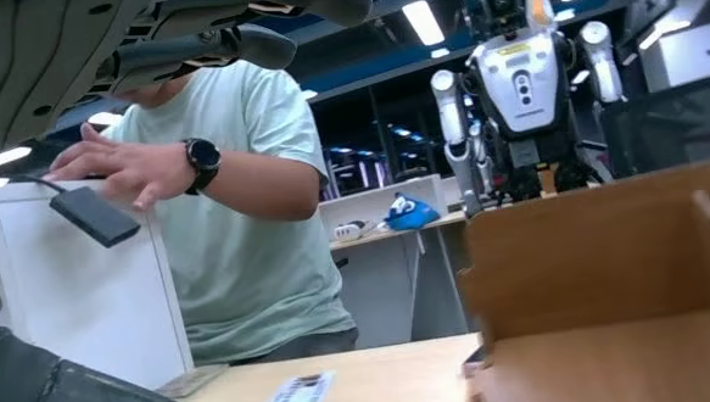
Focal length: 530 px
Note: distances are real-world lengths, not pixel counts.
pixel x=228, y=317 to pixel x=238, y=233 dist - 15.3cm
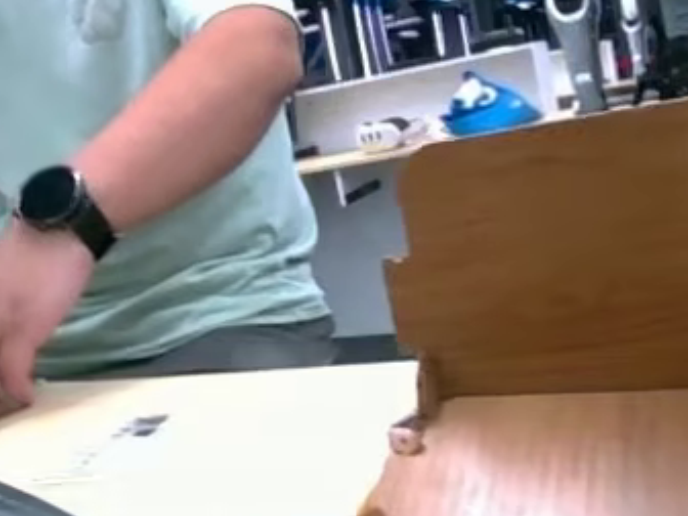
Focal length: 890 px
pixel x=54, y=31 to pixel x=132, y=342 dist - 32.5cm
